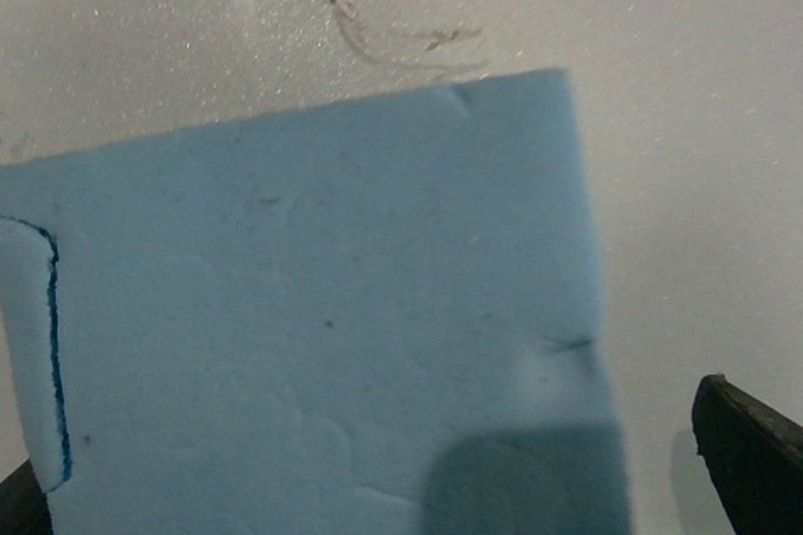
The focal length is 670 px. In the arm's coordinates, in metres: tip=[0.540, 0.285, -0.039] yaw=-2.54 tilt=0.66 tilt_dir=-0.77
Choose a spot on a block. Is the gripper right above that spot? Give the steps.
Block: at (311, 394)
Spot straight below the gripper: (381, 398)
Offset right in the image ≈ -0.004 m
Offset up in the image ≈ 0.004 m
Image right, in the arm's axes = (cos(yaw), sin(yaw)) = (cos(-2.54), sin(-2.54)) = (-0.824, -0.566)
Image up, in the arm's axes = (-sin(yaw), cos(yaw)) = (0.566, -0.824)
Move = offset right × image right + offset up × image up = -0.004 × (-0.824, -0.566) + 0.004 × (0.566, -0.824) = (0.006, -0.001) m
Goal = tip + move = (0.540, 0.285) + (0.006, -0.001) = (0.546, 0.284) m
Length of the move = √(0.006² + (-0.001)²) = 0.006 m
Lined up (within 0.02 m)? 0.006 < 0.02, so yes
